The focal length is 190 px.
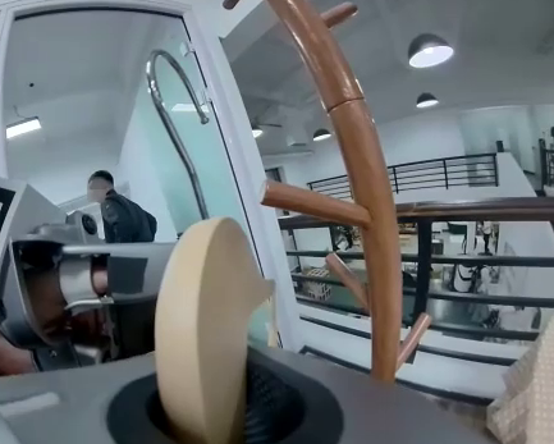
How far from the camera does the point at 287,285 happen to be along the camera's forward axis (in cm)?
116.3

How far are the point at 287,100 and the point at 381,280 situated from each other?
5.64 metres

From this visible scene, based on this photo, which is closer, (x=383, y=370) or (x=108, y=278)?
(x=108, y=278)

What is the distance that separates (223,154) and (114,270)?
3.243ft

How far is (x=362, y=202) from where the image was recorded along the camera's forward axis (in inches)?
6.14

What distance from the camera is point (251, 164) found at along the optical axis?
3.276 feet

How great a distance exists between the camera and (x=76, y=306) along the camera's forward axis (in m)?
0.07

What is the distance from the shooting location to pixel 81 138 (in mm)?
2136

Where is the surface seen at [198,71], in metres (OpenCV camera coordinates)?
(-0.380, -0.848, 0.880)

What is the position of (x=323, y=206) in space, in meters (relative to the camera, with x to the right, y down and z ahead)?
(0.032, -0.011, 0.138)

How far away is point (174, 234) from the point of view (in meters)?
1.72

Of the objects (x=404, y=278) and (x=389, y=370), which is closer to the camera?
(x=389, y=370)

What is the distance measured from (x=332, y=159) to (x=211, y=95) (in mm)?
6212

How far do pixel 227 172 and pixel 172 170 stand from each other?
0.70m

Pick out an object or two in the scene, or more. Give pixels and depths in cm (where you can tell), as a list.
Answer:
- metal hook (163,111)
- coat rack (349,137): 14.7 cm

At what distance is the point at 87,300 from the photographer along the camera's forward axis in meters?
0.07

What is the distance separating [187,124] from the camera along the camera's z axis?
1.08m

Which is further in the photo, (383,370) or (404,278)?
(404,278)
